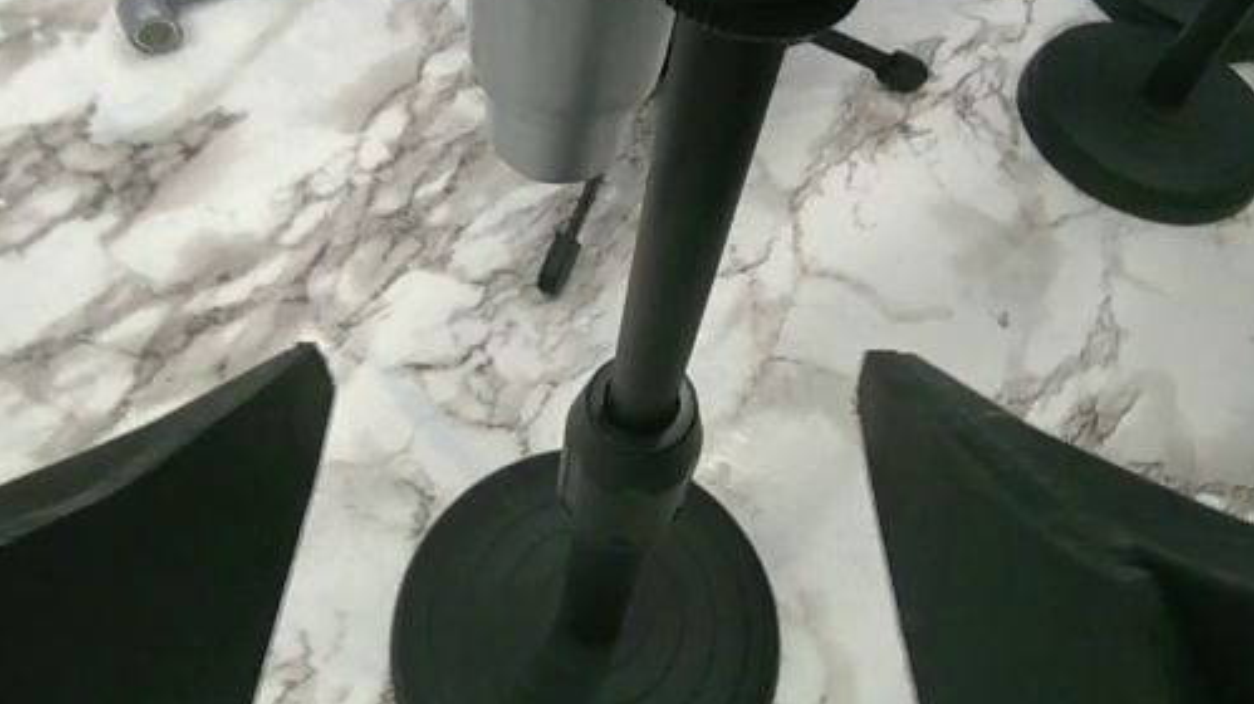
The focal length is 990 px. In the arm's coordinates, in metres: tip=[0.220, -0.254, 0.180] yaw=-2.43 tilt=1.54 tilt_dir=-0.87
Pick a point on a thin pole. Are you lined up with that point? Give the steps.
Thin pole: pixel (682, 245)
Spot straight below the gripper: (600, 380)
Error right in the picture ≈ 0.008 m
Error up in the picture ≈ 0.002 m
Picture right, in the arm's axes = (cos(yaw), sin(yaw)) = (cos(-2.43), sin(-2.43)) = (-0.757, -0.653)
Picture up, in the arm's axes = (-sin(yaw), cos(yaw)) = (0.653, -0.757)
Move = error right × picture right + error up × picture up = 0.008 × (-0.757, -0.653) + 0.002 × (0.653, -0.757) = (-0.005, -0.007) m
Target = tip + move = (0.220, -0.254) + (-0.005, -0.007) = (0.215, -0.261) m
Length of the move = √((-0.005)² + (-0.007)²) = 0.009 m
Lined up (within 0.02 m)? 0.009 < 0.02, so yes
